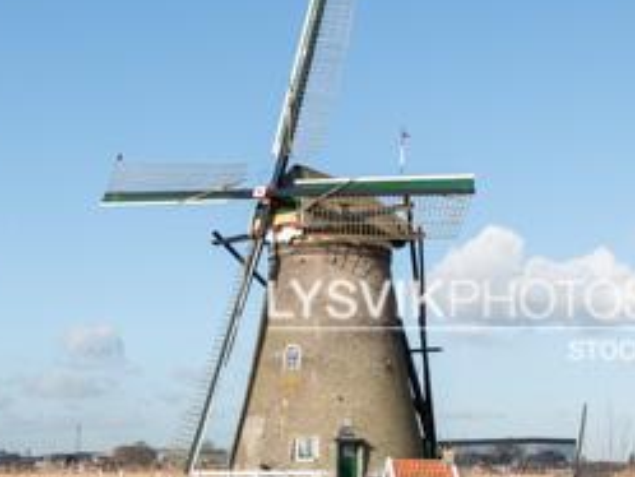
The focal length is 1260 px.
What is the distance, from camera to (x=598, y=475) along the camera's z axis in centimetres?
2347

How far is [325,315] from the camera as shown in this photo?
34.3 metres

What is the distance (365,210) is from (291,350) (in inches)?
171

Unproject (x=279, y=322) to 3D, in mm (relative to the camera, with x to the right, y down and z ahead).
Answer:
(-1021, 2317, 34696)

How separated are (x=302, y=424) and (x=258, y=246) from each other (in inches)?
202

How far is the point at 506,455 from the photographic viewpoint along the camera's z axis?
198 ft

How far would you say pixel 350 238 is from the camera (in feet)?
113

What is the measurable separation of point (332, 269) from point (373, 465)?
214 inches

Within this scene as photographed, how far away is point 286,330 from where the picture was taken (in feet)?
113

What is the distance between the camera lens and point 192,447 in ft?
115

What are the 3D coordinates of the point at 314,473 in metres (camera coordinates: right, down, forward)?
(-0.07, 6.19, 33.12)

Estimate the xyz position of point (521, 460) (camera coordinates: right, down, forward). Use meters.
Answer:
(9.64, 10.54, 58.60)

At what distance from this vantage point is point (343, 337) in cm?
3413

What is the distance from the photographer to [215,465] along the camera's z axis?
38590 millimetres

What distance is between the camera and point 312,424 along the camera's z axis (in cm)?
3396
